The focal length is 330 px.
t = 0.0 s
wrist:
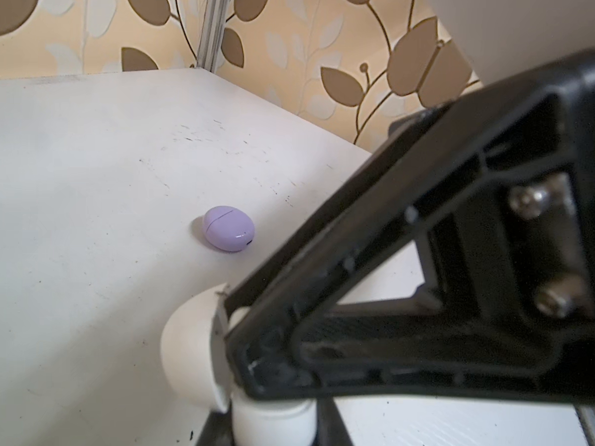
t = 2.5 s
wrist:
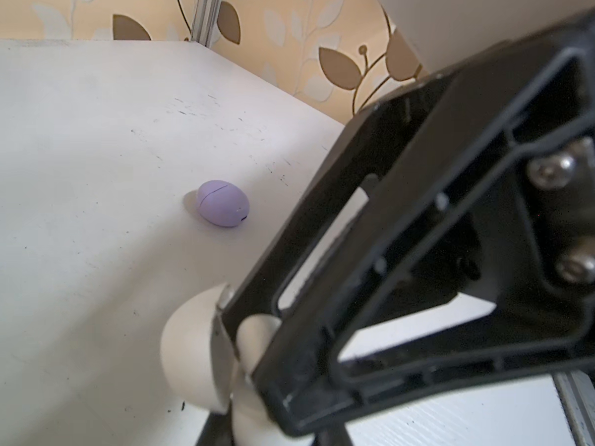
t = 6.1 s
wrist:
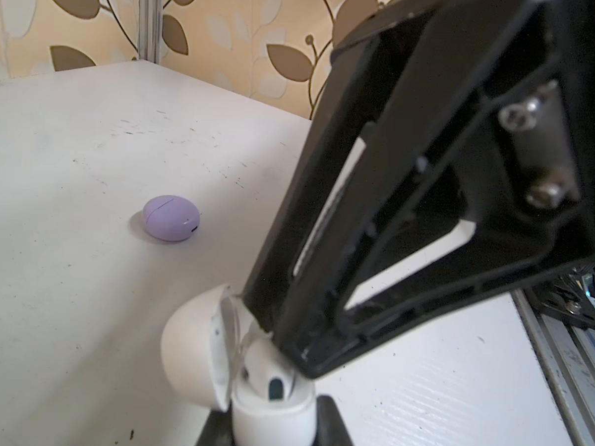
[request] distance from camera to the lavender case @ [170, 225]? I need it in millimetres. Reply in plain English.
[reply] Its depth is about 274 millimeters.
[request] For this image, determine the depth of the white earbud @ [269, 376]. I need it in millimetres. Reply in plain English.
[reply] 78 millimeters.
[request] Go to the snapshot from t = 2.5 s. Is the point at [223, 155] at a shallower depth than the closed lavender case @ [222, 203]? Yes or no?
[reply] No.
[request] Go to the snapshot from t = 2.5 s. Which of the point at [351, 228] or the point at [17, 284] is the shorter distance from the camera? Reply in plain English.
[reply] Going with the point at [351, 228].
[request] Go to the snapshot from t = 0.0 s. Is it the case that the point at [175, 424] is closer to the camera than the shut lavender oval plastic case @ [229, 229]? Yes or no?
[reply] Yes.
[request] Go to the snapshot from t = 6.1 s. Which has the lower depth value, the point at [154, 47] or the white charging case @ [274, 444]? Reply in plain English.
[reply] I'd say the white charging case @ [274, 444].
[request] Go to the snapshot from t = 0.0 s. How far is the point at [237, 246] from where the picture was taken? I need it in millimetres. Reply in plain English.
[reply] Around 297 millimeters.
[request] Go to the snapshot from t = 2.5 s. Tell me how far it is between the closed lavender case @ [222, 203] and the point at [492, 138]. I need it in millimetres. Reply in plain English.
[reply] Around 247 millimeters.
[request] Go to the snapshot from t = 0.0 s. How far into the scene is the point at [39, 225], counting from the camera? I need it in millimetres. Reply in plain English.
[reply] I'd say 245 millimeters.
